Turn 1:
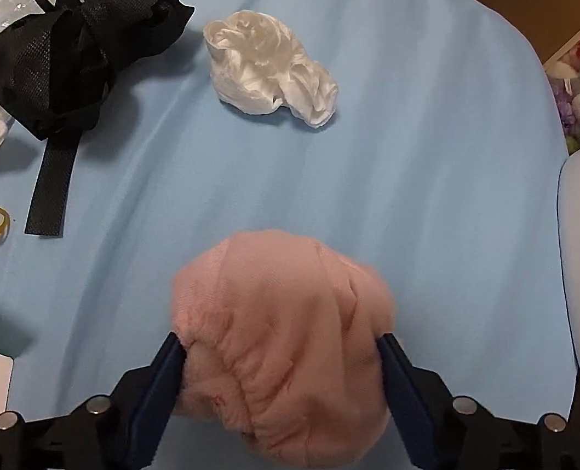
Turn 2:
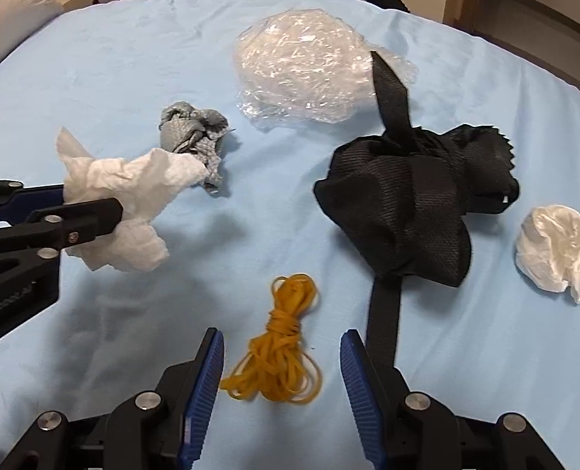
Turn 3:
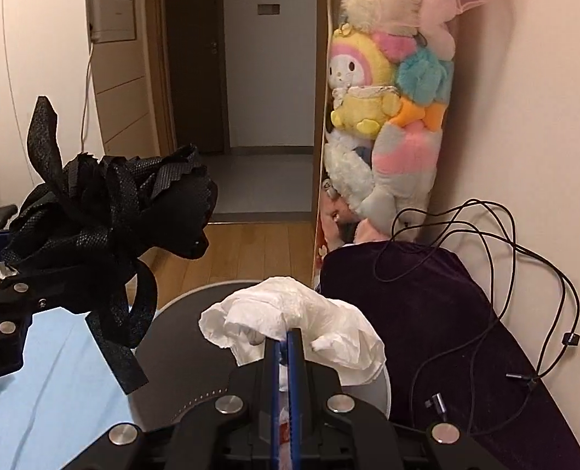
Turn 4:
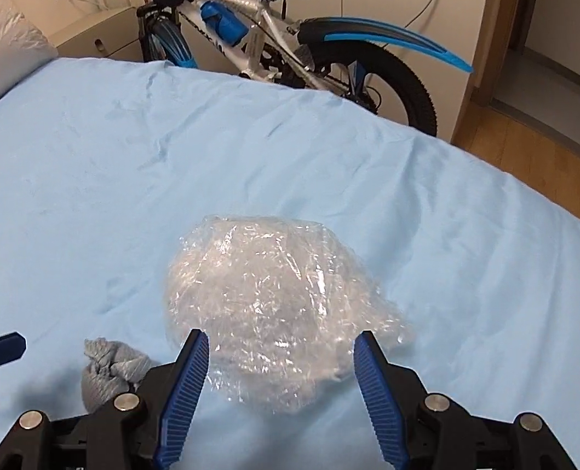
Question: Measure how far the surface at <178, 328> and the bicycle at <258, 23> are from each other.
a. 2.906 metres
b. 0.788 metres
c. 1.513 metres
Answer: b

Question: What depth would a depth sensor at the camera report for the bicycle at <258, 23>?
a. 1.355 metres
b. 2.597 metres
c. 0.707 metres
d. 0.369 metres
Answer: c

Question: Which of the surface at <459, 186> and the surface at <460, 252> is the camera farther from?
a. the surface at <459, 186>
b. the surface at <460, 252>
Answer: a

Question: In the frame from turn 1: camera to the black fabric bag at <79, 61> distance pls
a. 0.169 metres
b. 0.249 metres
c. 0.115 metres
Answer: c

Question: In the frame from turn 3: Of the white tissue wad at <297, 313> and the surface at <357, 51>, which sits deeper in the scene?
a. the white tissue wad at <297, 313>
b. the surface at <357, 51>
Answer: b

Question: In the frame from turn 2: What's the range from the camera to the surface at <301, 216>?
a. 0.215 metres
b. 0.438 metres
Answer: a

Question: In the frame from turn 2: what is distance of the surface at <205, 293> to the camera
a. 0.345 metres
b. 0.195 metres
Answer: b

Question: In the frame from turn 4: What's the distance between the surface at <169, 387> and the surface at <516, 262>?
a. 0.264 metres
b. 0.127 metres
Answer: a

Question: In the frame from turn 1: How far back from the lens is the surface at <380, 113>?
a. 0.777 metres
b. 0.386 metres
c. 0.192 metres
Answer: c

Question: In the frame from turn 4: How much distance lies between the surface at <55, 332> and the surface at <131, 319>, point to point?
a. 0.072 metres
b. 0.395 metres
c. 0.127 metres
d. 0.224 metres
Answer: a

